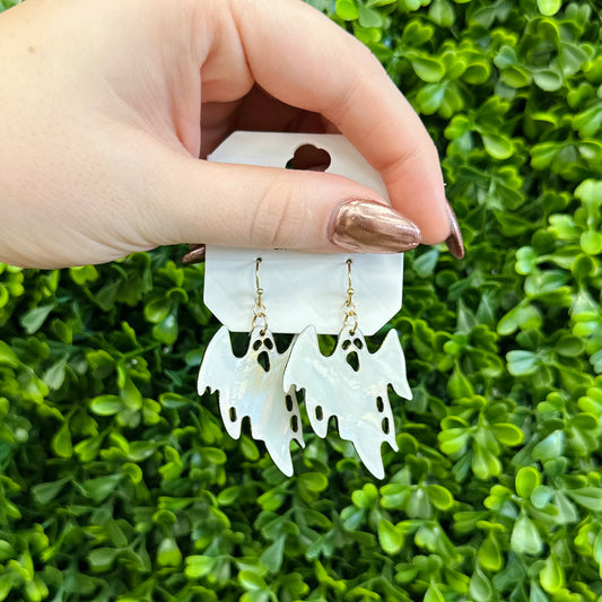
Query: How wide do my fingers need to spread to hold the white acrylic ghost charm at x=350, y=389?
Result: 2.8 cm
Query: i need the depth for the ghost-shaped earring at x=253, y=386
Result: 22.2 cm
Query: How wide is the pair of ghost earrings at x=314, y=375, so I know how far to open the claw?
Result: 5.2 cm
Query: How far should the jaws open to grab the white earring card at x=297, y=270?
Result: 5.0 cm
Query: How long is the ghost-shaped earring at x=253, y=386 physically?
Result: 5.4 cm
